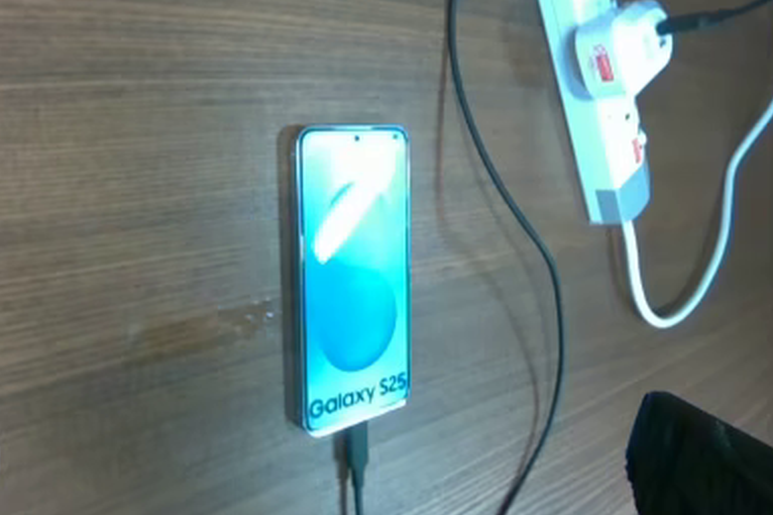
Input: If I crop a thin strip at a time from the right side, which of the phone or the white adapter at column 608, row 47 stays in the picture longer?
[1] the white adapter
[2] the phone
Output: 2
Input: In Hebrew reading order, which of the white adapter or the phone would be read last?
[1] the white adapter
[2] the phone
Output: 2
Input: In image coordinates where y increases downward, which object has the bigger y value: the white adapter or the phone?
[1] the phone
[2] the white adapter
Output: 1
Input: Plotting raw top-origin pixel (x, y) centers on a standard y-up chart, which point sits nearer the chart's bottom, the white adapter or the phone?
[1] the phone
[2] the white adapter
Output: 2
